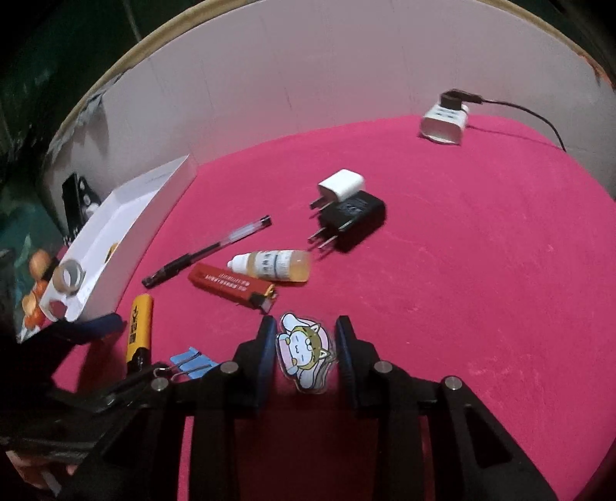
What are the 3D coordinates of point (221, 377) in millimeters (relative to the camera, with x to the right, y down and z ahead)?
(-29, 41, 71)

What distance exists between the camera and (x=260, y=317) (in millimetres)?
149

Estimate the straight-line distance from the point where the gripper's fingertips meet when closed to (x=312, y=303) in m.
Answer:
0.019

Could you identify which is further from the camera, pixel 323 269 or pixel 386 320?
pixel 323 269

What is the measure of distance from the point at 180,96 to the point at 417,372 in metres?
0.463

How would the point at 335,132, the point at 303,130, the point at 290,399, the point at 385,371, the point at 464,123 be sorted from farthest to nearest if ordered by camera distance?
the point at 303,130
the point at 335,132
the point at 464,123
the point at 290,399
the point at 385,371

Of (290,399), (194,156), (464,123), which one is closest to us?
(290,399)

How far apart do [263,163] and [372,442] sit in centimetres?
32.1

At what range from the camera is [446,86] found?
261 millimetres

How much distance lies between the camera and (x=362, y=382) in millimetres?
74

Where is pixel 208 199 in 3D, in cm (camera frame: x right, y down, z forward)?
(-12.5, -7.8, 27.9)

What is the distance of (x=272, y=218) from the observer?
213mm

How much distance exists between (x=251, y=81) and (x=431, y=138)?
0.273m

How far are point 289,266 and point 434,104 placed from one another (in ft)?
1.234

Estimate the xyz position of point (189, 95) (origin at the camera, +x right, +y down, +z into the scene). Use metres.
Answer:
(-0.192, -0.272, 0.287)

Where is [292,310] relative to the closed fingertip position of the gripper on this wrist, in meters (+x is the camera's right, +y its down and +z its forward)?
(-0.009, -0.005, 0.018)

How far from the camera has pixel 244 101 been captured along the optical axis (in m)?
0.306

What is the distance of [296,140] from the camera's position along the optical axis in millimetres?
329

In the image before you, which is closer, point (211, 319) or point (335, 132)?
point (211, 319)

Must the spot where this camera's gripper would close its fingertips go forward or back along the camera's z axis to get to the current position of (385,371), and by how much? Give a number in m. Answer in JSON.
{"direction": "back", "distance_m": 0.055}

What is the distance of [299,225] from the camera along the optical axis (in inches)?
7.76

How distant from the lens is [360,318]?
0.430 feet

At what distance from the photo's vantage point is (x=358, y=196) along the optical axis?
0.552 ft

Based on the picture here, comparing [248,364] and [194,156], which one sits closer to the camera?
[248,364]

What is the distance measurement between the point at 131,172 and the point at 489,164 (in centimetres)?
61.7

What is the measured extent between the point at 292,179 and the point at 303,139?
12.1 cm

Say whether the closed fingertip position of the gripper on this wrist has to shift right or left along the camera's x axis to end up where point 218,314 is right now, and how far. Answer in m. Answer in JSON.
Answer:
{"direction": "left", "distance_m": 0.064}
